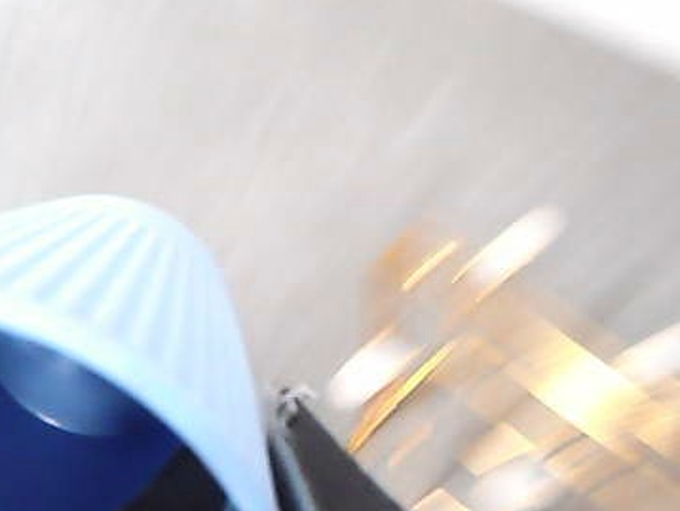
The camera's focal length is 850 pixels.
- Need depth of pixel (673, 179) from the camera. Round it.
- About 0.63 metres
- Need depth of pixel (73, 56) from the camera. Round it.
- About 0.73 metres
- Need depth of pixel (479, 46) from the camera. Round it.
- About 0.72 metres
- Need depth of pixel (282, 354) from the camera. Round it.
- About 0.55 metres
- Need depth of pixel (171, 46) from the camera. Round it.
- About 0.73 metres
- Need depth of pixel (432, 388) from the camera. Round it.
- About 0.54 metres
